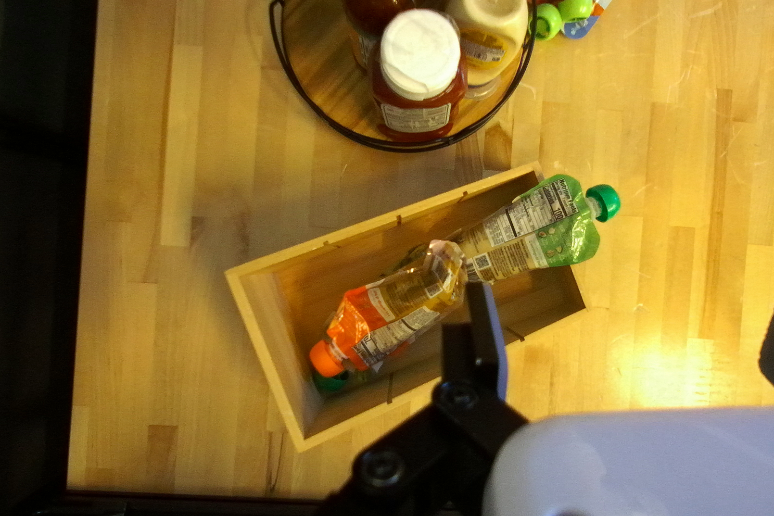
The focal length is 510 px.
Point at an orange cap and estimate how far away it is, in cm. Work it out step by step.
Pixel: (327, 365)
Edges: (313, 345), (334, 375)
Span in pixels = √((334 − 313)² + (375 − 345)²) = 37 px
Actual span ≈ 3.1 cm
Depth = focal length × actual span ÷ span in pixels = 510 × 3.1 ÷ 37 = 42.7 cm
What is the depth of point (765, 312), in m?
0.527
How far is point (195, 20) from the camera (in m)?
0.490
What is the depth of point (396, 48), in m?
0.327
